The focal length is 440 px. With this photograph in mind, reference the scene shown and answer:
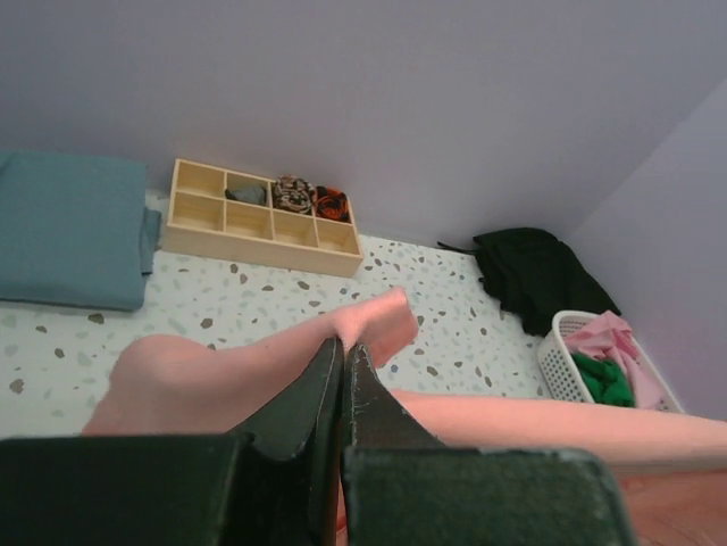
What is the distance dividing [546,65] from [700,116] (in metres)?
0.368

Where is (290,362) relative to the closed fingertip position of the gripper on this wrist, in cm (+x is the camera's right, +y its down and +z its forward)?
(-2.3, 0.9, 2.3)

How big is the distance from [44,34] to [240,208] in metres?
0.321

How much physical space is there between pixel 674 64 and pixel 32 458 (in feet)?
3.272

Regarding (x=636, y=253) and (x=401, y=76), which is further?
(x=636, y=253)

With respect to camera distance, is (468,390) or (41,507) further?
(468,390)

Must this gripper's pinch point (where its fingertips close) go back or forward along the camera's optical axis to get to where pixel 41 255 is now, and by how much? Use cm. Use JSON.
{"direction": "forward", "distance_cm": 37.0}

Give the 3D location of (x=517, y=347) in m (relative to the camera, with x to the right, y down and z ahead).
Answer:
(0.284, 0.137, 0.857)

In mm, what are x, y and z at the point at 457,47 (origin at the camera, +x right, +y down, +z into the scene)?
(131, -347, 666)

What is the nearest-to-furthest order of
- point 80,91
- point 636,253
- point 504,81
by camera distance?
point 80,91, point 504,81, point 636,253

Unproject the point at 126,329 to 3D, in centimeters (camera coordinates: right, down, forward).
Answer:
(-30.5, 6.6, 54.9)

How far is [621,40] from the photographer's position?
71.2 cm

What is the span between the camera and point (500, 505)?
3.1 cm

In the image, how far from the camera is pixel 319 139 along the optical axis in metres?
0.741

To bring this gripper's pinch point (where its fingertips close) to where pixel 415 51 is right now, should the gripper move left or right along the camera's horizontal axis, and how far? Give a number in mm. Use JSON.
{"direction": "right", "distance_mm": 75}

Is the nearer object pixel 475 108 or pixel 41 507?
pixel 41 507

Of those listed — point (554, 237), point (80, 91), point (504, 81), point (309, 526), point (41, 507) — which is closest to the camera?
point (41, 507)

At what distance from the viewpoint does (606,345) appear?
0.819m

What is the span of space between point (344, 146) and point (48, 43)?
1.393ft

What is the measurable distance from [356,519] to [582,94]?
2.956 feet

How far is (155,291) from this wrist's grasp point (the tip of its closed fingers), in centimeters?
53.3

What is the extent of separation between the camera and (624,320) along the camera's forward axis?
0.924 m

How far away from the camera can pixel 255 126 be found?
70.1 centimetres

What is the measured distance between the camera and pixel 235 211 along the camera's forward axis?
712mm

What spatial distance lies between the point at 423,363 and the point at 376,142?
1.260 feet

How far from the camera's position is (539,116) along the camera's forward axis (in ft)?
2.599

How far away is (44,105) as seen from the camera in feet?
2.014
